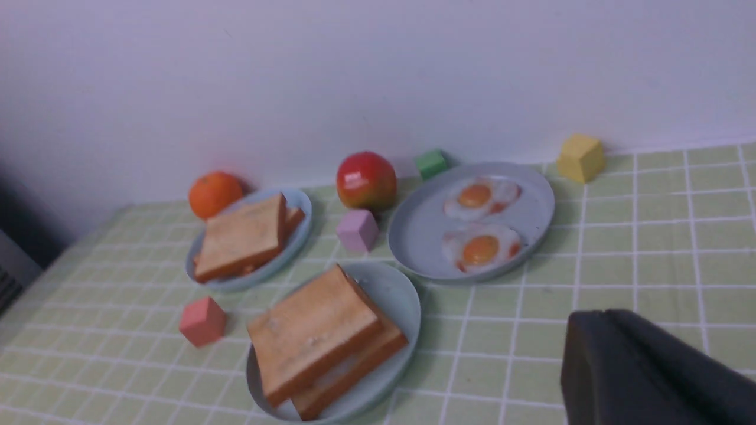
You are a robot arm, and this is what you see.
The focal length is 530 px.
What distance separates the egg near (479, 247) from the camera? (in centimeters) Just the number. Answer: 55.8
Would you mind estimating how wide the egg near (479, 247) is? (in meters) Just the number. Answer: 0.078
